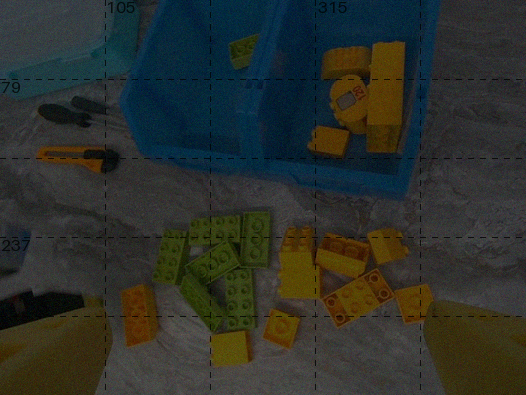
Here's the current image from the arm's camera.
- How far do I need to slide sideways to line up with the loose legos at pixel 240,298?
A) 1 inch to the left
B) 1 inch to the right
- A)
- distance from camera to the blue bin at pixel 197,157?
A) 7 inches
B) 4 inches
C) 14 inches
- C)
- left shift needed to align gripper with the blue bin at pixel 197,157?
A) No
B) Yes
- B)
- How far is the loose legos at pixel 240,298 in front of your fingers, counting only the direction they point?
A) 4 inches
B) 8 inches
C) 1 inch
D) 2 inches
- B)
